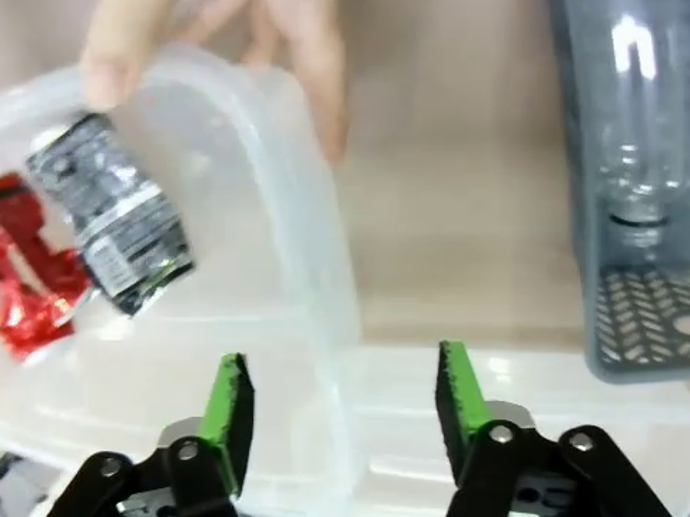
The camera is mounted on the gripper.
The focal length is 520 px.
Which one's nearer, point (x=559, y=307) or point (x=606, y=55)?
point (x=606, y=55)
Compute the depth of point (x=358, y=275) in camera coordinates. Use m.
0.408
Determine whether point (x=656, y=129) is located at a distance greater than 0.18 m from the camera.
Yep.
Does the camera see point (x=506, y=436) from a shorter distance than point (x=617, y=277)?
Yep.
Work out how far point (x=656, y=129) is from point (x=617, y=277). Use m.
0.110
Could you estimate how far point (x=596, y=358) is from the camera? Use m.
0.258
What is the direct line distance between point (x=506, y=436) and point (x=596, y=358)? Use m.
0.184
